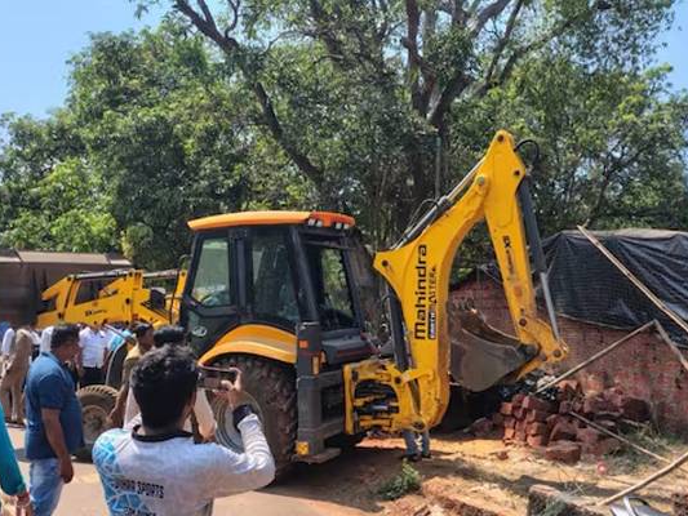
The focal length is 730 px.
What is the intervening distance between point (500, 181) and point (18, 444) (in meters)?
7.05

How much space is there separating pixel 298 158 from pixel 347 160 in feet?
3.37

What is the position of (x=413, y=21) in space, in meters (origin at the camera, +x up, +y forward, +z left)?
(4.21, 13.00, -1.24)

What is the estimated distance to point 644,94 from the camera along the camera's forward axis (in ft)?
61.5

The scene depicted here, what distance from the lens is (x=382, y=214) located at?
44.3 ft

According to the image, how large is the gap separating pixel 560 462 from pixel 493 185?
10.4 ft

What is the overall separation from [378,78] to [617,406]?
22.7 feet

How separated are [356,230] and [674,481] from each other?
14.1 feet

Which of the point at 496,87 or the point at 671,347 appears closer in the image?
the point at 671,347

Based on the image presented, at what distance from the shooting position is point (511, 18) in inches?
533

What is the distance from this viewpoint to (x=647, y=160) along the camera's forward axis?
1666cm

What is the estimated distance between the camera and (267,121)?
43.0 feet

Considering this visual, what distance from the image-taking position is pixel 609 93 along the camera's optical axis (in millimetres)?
13755

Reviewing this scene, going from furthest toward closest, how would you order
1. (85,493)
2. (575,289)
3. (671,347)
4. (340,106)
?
(340,106) → (575,289) → (671,347) → (85,493)

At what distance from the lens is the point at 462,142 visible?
14.1 metres

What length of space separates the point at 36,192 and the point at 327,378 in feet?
71.7

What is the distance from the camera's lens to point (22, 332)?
9905 millimetres

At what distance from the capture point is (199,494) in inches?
99.4

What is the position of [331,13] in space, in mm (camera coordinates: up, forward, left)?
(4277, 12853, 223)

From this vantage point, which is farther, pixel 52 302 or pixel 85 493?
pixel 52 302

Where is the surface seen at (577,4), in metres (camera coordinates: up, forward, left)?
(4.39, 12.54, -4.05)

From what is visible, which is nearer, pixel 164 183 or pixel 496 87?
pixel 496 87

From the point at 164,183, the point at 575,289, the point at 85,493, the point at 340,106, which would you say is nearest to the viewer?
the point at 85,493
